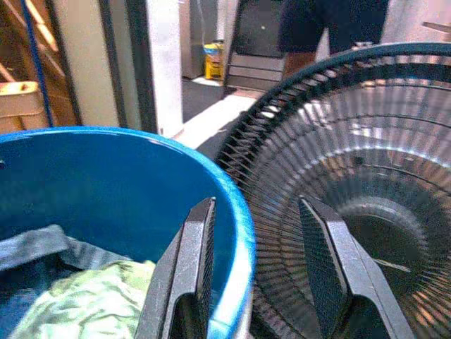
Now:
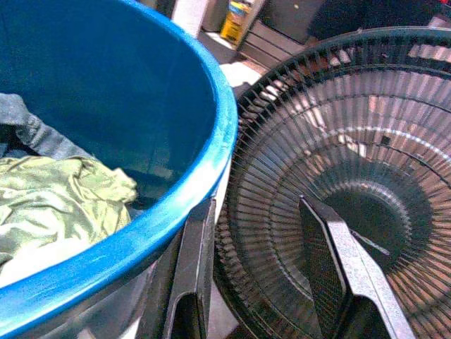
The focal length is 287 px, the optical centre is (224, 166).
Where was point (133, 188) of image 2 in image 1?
hidden
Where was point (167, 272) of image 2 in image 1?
on the gripper
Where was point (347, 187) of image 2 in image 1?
[348, 214]
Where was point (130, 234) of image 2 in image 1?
moved
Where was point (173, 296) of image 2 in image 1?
on the gripper
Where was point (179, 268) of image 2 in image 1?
on the gripper
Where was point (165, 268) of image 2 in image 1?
on the gripper
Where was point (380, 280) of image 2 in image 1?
on the gripper
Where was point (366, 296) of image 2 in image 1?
on the gripper
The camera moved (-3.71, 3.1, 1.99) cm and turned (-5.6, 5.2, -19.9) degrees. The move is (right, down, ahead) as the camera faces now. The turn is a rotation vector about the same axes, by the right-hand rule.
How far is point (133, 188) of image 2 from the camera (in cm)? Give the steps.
Same point in image 1: hidden, so can't triangulate
Depth ≈ 29.6 cm
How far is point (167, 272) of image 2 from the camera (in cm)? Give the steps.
Same point in image 1: it moves with the camera, so can't triangulate
Depth ≈ 7.7 cm
